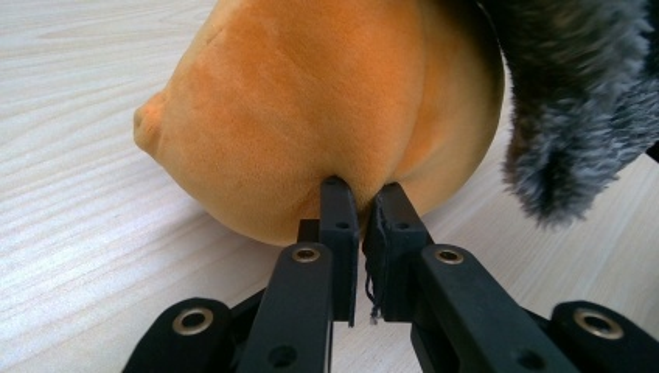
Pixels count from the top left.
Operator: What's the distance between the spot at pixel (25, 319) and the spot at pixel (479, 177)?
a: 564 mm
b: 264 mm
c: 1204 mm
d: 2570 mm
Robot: b: 264 mm
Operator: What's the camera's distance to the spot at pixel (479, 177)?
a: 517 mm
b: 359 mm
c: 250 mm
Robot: c: 250 mm
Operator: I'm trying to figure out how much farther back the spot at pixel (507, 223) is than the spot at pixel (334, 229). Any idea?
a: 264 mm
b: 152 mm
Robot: b: 152 mm
